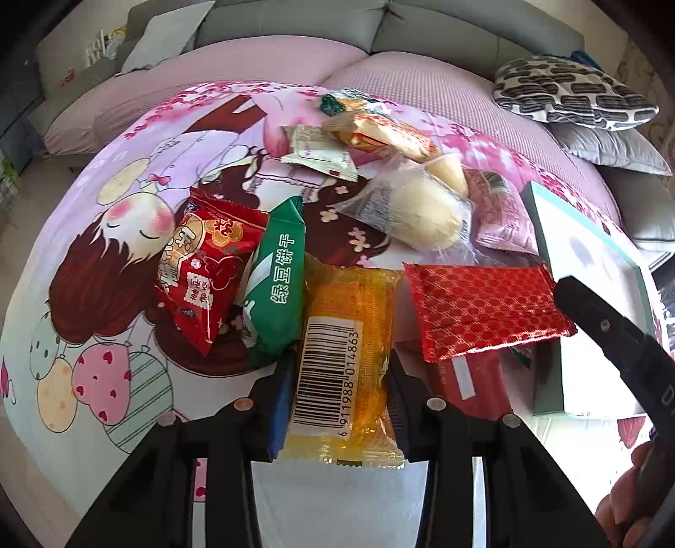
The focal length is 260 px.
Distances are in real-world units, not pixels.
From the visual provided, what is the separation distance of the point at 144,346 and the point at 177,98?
381 mm

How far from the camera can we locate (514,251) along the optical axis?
174mm

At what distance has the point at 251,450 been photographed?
0.06m

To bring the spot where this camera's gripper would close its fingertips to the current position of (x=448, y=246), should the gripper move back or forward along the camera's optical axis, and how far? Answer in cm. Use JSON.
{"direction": "forward", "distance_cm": 2.8}

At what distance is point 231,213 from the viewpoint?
0.12m

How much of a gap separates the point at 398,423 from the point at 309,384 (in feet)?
0.13

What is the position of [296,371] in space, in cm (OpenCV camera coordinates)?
(-1.7, 3.4, 10.5)

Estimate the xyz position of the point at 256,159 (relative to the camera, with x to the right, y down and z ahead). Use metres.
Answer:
(-0.071, -0.117, 0.203)

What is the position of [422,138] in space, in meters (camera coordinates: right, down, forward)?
(0.075, -0.132, 0.188)

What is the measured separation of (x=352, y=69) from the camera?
38.9 centimetres

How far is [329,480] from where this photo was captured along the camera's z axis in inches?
4.42

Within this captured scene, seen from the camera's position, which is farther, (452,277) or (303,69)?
(303,69)

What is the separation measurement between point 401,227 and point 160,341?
17.4 centimetres

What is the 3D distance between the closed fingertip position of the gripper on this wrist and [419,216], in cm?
10.0

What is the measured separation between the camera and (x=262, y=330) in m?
0.11

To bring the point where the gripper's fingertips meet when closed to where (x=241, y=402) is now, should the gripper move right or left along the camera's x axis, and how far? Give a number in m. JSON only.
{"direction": "left", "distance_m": 0.031}

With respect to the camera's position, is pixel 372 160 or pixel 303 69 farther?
pixel 303 69

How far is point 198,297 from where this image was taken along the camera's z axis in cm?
12.5

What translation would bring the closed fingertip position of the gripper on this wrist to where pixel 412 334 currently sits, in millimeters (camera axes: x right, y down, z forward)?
(46, -8, 20)

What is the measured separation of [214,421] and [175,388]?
0.272ft

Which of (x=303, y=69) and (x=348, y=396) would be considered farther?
(x=303, y=69)

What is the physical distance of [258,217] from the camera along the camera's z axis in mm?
133

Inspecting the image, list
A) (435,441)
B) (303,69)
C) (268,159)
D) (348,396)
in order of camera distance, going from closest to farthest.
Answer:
1. (435,441)
2. (348,396)
3. (268,159)
4. (303,69)

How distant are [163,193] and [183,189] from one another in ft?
0.07

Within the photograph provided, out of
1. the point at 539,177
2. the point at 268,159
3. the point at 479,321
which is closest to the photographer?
the point at 479,321

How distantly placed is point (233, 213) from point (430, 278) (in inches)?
4.45

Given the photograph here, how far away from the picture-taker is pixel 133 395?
0.384 ft
